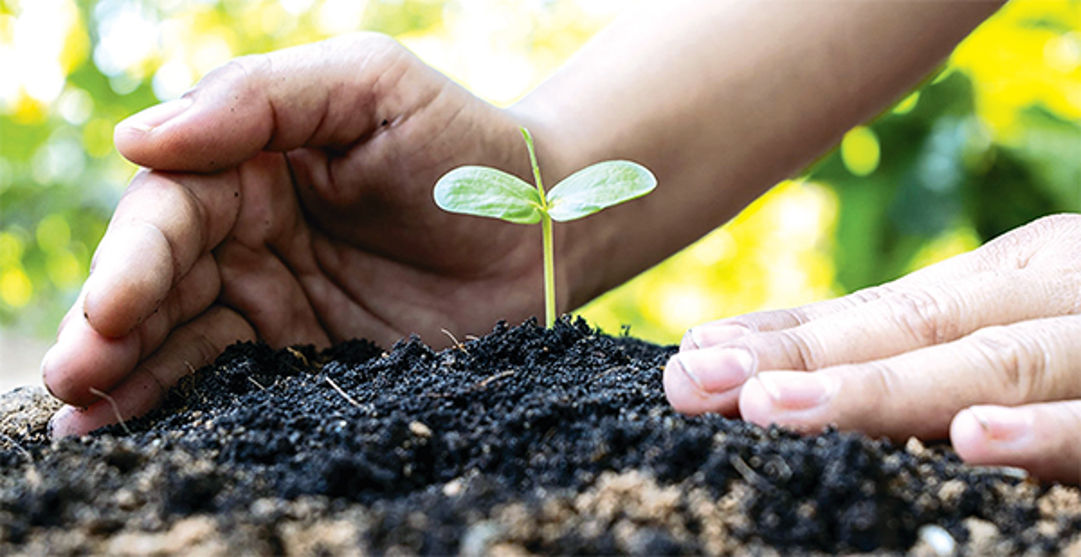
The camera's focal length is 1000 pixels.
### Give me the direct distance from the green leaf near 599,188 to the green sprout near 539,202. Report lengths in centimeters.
~1.7 centimeters.

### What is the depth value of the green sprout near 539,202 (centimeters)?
~24.4 centimeters.

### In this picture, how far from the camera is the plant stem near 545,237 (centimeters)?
~24.6 centimeters.

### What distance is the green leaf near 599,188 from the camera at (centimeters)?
~23.4 centimeters.

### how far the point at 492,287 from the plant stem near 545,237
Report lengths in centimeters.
~10.2 centimeters.

